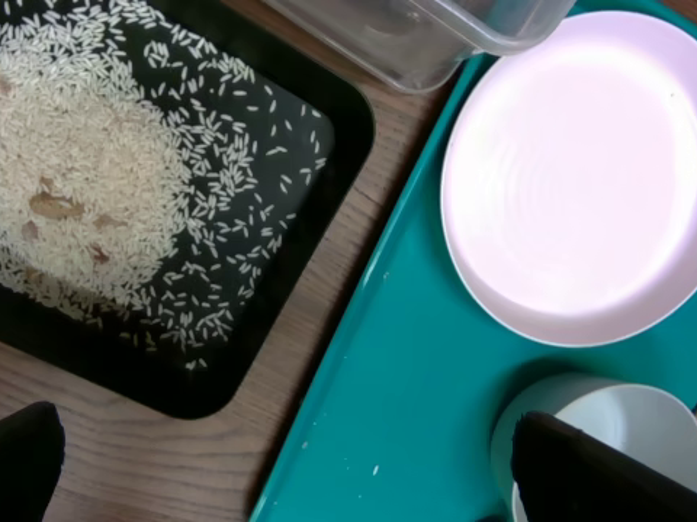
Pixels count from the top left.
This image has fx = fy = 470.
Question: Camera view: the round white plate at x=594, y=186 left or right of the gripper?
Answer: right

Question: What distance is the teal tray at x=426, y=369 from the robot's fingertips? Measure in inches. Roughly is fine.
Answer: 9

Question: Determine the axial distance between the fingertips and the round white plate at x=594, y=186. Measure in inches. Roughly is fine.
Answer: 8

